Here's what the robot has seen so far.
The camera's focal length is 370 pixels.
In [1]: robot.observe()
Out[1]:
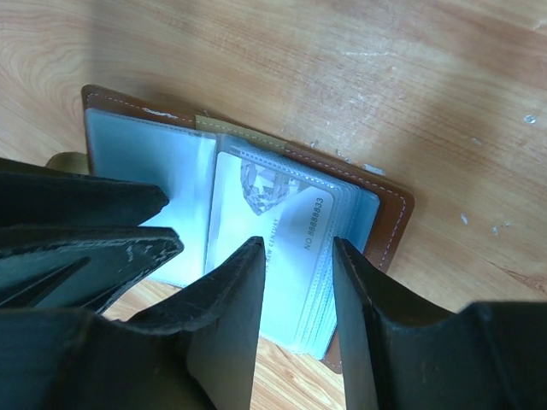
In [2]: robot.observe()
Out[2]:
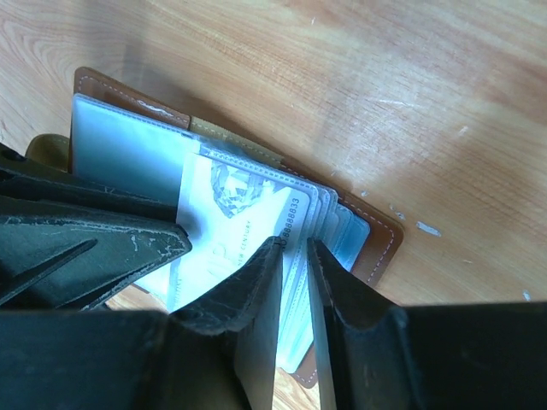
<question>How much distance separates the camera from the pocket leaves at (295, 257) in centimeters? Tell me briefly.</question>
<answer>Maybe 15.3 cm.</answer>
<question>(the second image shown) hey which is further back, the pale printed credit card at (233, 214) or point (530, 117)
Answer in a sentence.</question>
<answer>The pale printed credit card at (233, 214) is the more distant one.</answer>
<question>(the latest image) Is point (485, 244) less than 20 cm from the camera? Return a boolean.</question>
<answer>true</answer>
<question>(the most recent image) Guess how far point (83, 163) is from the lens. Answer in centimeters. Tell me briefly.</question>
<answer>About 17.1 cm from the camera.</answer>
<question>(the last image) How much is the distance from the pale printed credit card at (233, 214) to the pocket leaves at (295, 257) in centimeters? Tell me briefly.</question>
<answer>3.2 cm or so.</answer>
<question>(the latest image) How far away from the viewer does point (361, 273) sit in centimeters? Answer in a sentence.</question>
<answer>It's about 14.5 cm away.</answer>
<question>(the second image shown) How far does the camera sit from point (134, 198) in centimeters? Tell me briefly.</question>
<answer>Approximately 16.2 cm.</answer>
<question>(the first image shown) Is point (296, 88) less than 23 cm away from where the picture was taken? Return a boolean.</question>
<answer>true</answer>
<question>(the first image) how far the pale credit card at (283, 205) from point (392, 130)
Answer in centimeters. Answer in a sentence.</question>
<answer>My estimate is 5.3 cm.</answer>
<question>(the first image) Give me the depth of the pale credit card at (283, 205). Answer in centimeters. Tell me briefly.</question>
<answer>15.4 cm from the camera.</answer>
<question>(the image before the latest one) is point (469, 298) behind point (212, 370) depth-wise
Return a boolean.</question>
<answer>true</answer>
